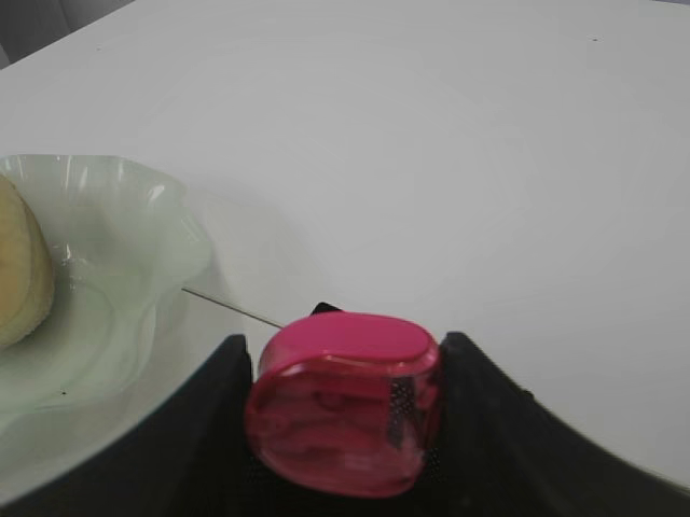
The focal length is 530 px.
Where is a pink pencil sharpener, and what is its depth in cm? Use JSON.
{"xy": [344, 408], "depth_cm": 10.1}
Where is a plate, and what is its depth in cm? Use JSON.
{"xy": [120, 322], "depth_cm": 31.6}
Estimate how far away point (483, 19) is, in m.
0.607
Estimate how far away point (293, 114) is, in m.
0.483
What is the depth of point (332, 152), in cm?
43.6
